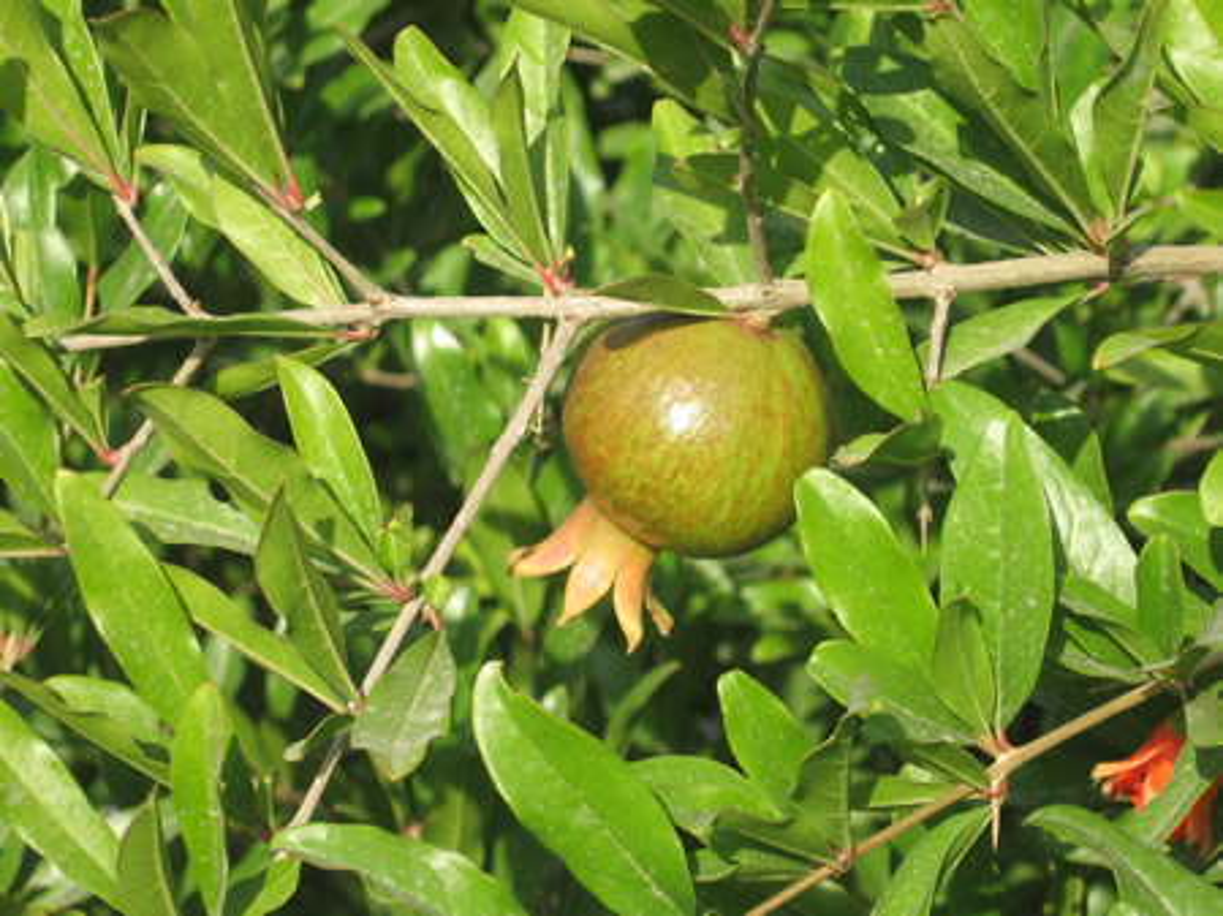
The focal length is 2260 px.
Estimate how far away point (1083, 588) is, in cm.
46.8
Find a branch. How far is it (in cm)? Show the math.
Pixel: (449, 542)
Edge pixels: (297, 819), (574, 319)
Apparent size = √((574 - 297)² + (819 - 319)²) = 572 px
Physical size ≈ 12.0 cm
Distance from the camera = focal length · physical size / apparent size = 2260 · 12.0 / 572 = 47.4 cm
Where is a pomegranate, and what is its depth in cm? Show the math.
Pixel: (678, 452)
Edge pixels: (561, 621), (778, 330)
Apparent size = √((778 - 561)² + (621 - 330)²) = 363 px
Physical size ≈ 7.7 cm
Distance from the camera = focal length · physical size / apparent size = 2260 · 7.7 / 363 = 47.9 cm
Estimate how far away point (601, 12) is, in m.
0.443
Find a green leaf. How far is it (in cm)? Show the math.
Pixel: (1004, 558)
Edge pixels: (993, 422), (1009, 721)
Apparent size = √((1009 - 993)² + (721 - 422)²) = 299 px
Physical size ≈ 6.0 cm
Distance from the camera = focal length · physical size / apparent size = 2260 · 6.0 / 299 = 45.4 cm
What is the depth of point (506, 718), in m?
0.438
